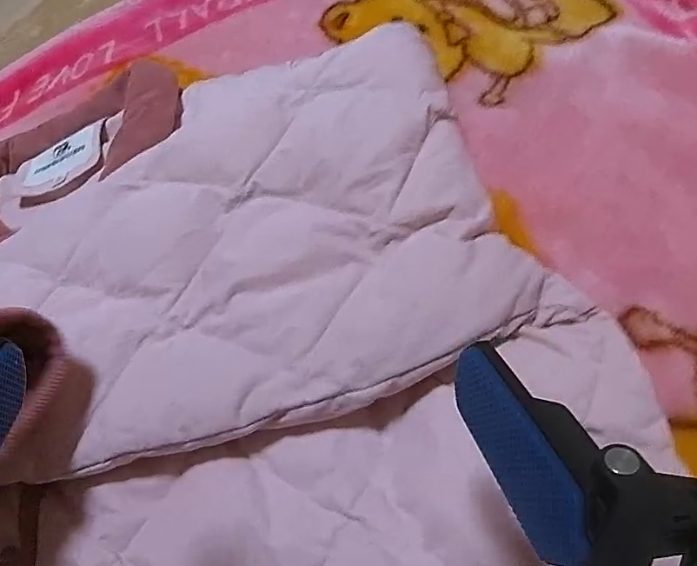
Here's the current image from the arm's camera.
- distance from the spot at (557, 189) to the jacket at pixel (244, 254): 16 centimeters.
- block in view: N.
